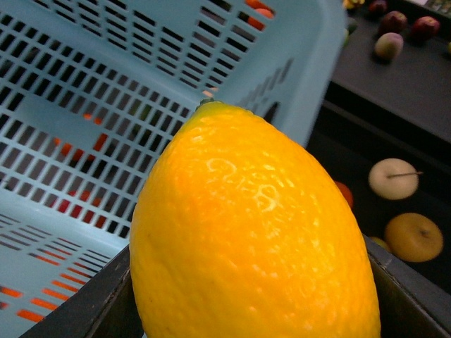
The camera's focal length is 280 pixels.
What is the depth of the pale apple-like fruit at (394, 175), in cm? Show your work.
True size ≈ 8.2 cm
Edges: (386, 198), (401, 160)
Apparent size = √((401 − 386)² + (198 − 160)²) = 41 px
Distance from the camera = focal length × true size / apparent size = 280 × 8.2 / 41 = 56.0 cm
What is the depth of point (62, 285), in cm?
20.7
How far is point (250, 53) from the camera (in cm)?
26.2
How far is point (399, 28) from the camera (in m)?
0.977
